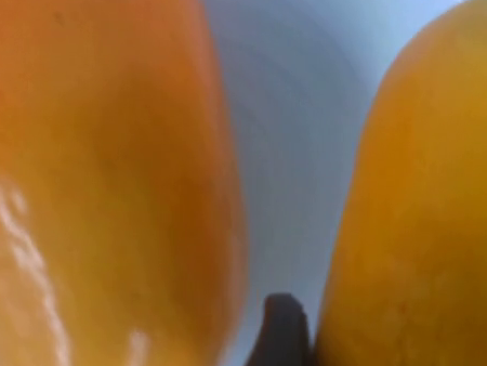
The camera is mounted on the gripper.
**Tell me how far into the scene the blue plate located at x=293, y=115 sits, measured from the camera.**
19.9 cm

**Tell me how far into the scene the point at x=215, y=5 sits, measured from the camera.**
19.8 cm

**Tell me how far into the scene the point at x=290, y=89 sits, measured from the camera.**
19.9 cm

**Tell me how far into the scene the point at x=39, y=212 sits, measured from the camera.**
13.8 cm

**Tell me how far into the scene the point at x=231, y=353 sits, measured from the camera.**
19.9 cm

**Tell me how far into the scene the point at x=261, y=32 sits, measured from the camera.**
19.8 cm

